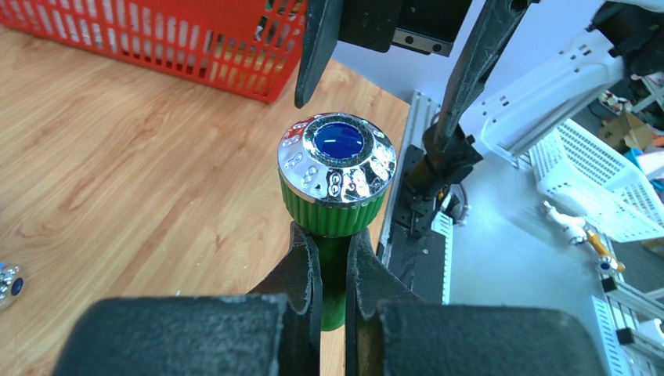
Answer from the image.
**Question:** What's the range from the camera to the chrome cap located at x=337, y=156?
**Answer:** I'd estimate 4.1 in.

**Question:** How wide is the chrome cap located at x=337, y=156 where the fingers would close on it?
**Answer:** Around 1.4 in, I'd say.

